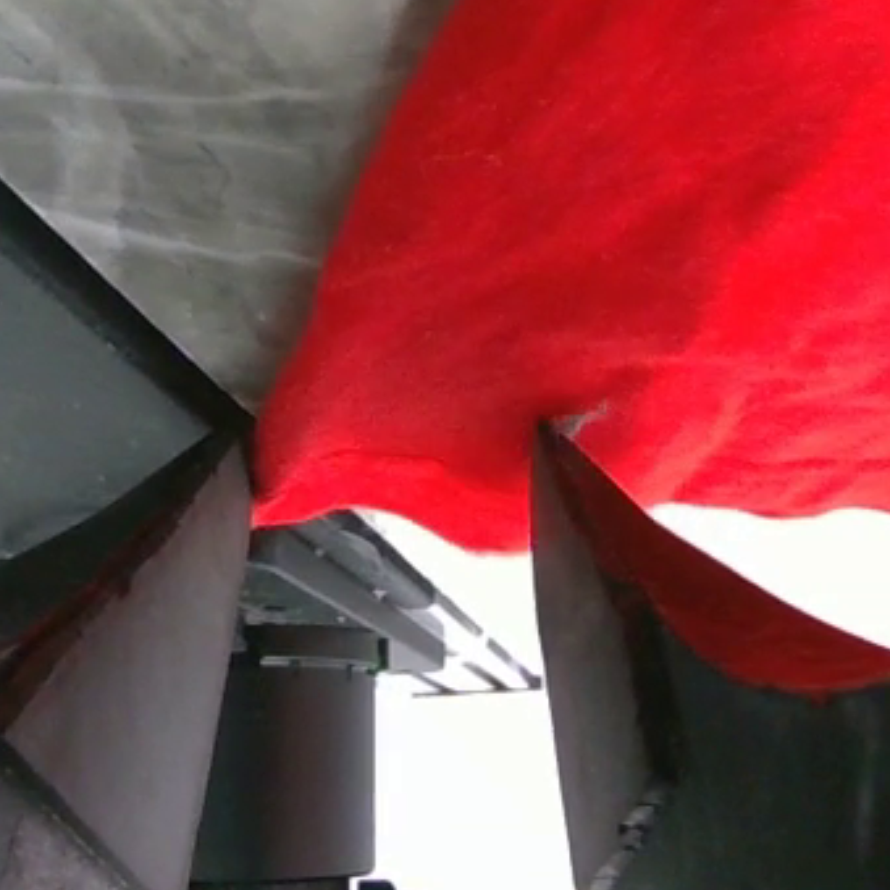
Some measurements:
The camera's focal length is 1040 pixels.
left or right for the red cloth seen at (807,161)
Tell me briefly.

Relative to the gripper, the red cloth seen at (807,161) is on the right.

